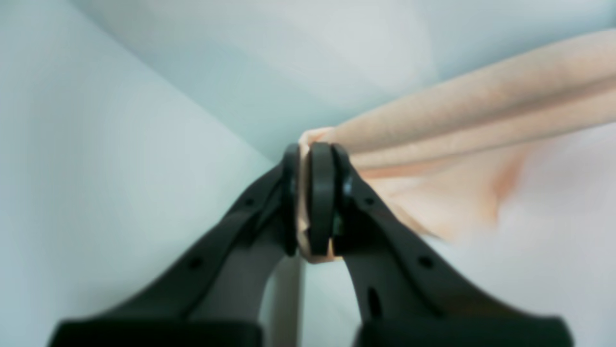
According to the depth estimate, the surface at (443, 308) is 5.0 cm from the camera.
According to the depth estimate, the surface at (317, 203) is 9.3 cm from the camera.
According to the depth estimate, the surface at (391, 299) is 6.7 cm from the camera.
